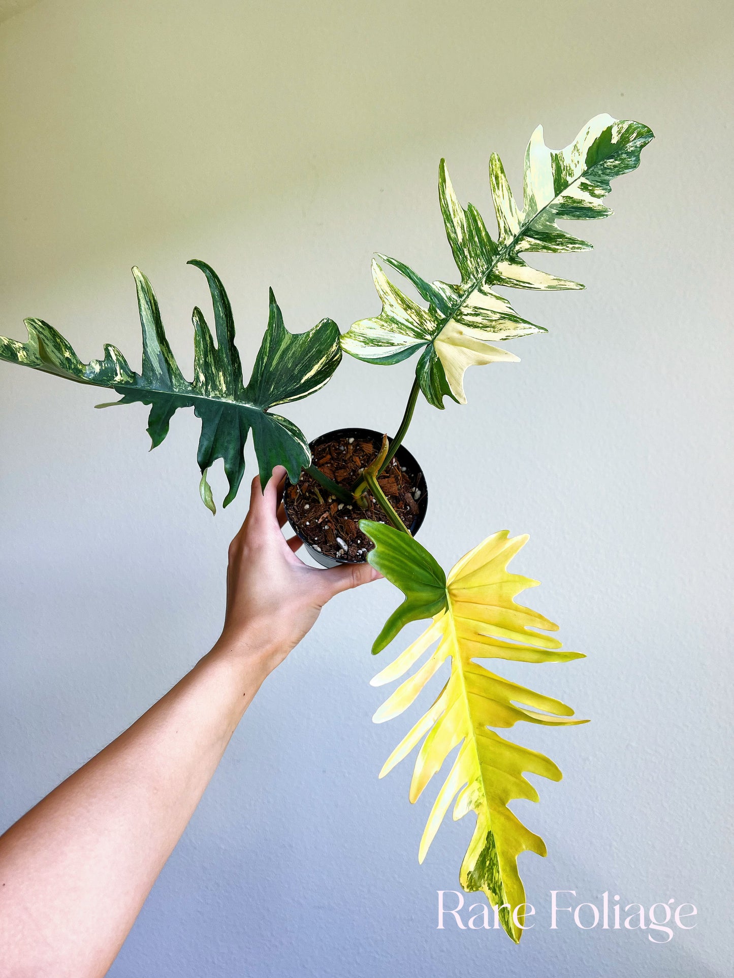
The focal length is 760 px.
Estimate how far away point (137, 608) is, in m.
0.770
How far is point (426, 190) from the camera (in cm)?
73.2
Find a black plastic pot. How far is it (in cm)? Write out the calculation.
Location: (401, 462)
Edges: (307, 550), (403, 445)
Apparent span = sqrt((403 - 307)^2 + (550 - 445)^2) = 142 px
Physical span: about 10.3 cm
Distance from the camera = focal length * physical span / apparent span = 760 * 10.3 / 142 = 55.1 cm
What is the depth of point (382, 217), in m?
0.741
